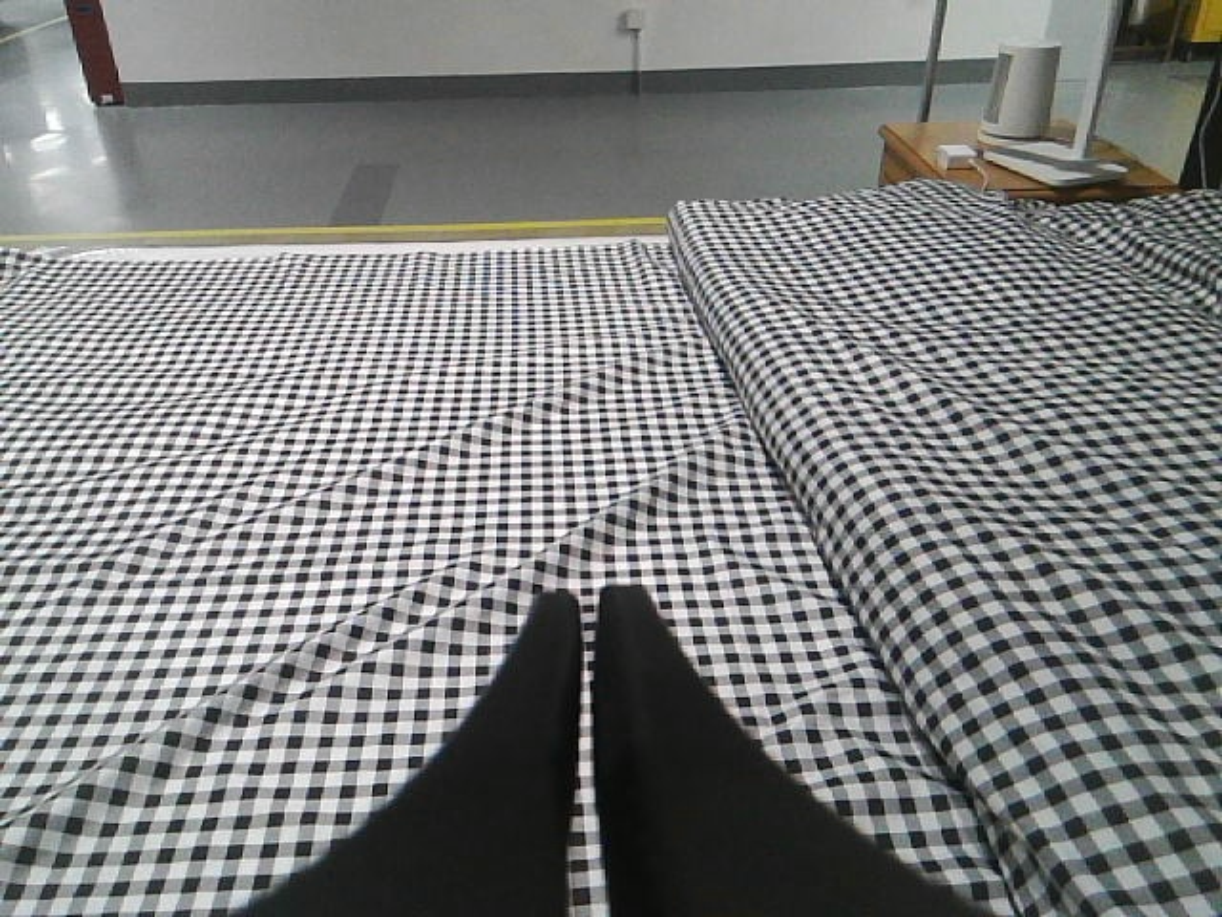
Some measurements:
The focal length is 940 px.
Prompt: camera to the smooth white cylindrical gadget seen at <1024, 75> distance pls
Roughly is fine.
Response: I'd say 181 centimeters.

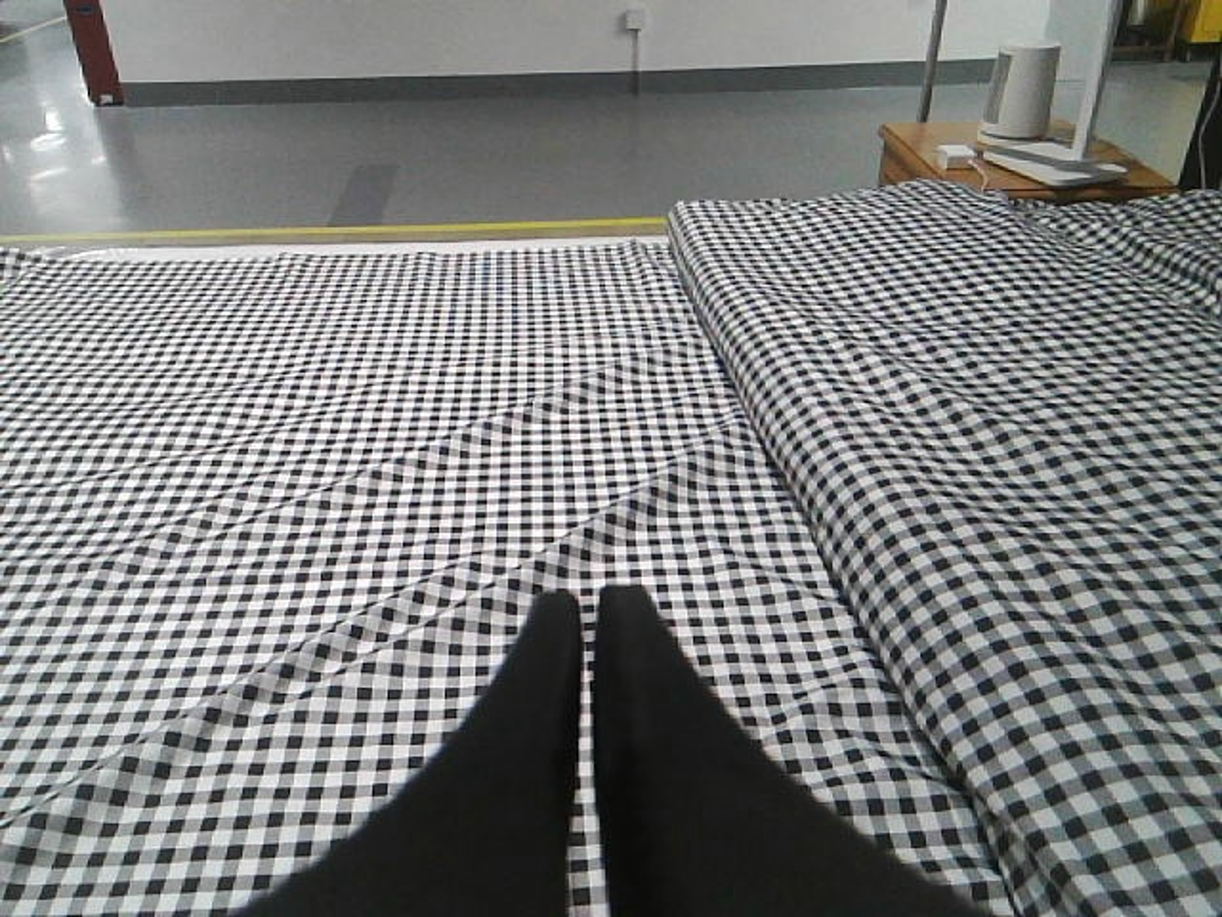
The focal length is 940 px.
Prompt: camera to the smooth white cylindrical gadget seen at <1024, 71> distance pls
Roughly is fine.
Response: I'd say 180 centimeters.

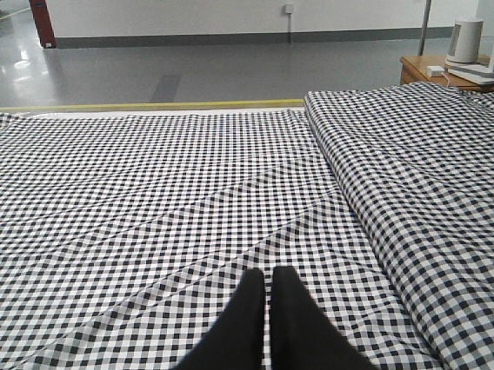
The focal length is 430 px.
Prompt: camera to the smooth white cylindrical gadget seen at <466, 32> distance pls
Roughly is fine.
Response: I'd say 180 centimeters.

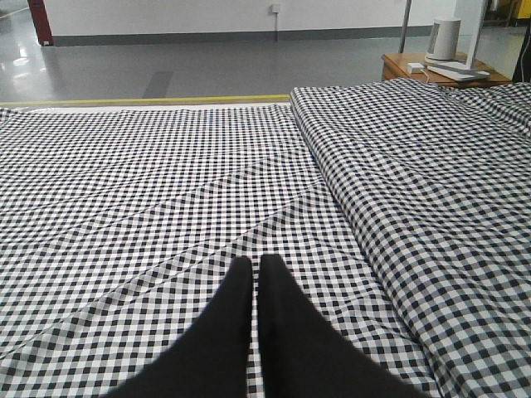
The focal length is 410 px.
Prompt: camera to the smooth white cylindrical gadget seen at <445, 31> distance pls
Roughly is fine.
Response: I'd say 180 centimeters.

